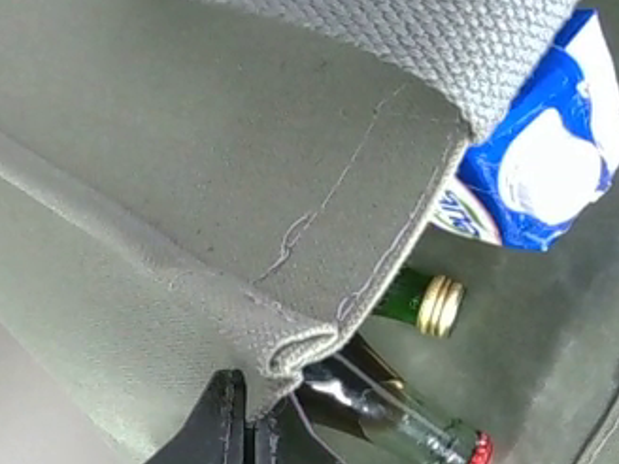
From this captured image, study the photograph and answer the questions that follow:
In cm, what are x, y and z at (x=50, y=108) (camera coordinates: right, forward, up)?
(-6.6, 18.6, 3.2)

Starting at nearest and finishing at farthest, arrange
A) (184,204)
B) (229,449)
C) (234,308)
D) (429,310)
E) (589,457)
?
(229,449) < (234,308) < (184,204) < (589,457) < (429,310)

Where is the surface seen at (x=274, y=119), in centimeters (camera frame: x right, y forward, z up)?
(-0.7, 15.4, 2.3)

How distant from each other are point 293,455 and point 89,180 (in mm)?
93

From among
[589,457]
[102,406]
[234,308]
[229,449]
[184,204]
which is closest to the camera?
[229,449]

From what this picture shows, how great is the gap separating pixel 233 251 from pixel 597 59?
0.593 feet

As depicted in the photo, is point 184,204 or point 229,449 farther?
point 184,204

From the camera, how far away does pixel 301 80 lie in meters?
0.15

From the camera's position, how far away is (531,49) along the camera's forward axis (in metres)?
0.12

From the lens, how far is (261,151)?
0.15 meters

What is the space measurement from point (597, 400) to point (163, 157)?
0.714 feet

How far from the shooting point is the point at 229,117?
15.8 cm

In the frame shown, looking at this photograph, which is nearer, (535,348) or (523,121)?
(523,121)

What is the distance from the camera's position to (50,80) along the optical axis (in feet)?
0.63

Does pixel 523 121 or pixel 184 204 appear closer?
pixel 184 204

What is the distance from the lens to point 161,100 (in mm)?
169

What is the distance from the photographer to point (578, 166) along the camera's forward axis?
0.27 meters

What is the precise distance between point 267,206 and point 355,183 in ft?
0.06

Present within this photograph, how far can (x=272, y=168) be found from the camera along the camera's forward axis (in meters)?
0.15

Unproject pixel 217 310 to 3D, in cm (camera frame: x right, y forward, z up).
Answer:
(-1.6, 12.9, -1.4)

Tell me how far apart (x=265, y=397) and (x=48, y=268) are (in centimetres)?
8.4

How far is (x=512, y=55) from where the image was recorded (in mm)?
123

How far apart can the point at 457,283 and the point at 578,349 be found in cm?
5.8
